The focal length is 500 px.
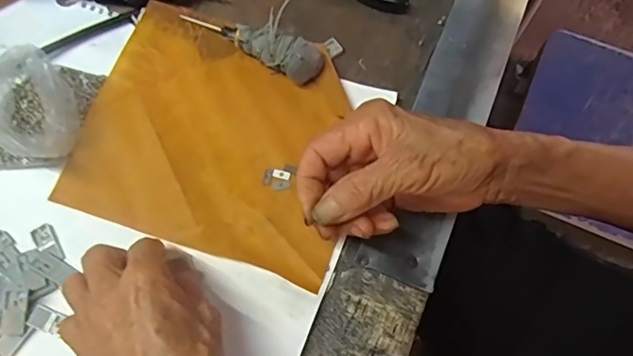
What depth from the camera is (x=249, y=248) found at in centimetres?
31.9

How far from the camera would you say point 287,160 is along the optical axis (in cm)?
34.8

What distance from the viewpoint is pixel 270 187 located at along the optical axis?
0.340 m

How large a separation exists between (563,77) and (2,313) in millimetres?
1031

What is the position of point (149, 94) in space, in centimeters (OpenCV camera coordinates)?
(-12.4, -6.2, 36.5)

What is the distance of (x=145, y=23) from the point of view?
1.262 feet

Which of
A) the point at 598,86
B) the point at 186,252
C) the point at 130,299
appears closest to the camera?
the point at 130,299

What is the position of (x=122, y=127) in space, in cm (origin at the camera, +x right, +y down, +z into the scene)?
(-14.0, -3.7, 35.4)

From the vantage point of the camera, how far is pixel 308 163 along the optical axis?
279mm

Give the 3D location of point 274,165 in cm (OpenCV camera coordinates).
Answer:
(-2.9, -0.9, 34.7)

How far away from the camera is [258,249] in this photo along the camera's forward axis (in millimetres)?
319

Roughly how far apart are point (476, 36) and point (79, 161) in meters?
0.309

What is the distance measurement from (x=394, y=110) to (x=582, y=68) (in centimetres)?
91.5

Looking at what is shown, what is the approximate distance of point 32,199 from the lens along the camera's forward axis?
0.337 m

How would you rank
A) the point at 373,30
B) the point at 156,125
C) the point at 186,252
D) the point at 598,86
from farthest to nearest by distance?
the point at 598,86 > the point at 373,30 > the point at 156,125 > the point at 186,252

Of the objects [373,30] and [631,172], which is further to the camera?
[373,30]

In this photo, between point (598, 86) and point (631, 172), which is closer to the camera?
point (631, 172)

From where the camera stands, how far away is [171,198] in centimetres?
33.1

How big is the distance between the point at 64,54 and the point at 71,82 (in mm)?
43

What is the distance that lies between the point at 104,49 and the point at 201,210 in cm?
16.2

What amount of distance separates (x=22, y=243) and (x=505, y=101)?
3.219ft

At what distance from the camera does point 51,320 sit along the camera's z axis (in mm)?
299
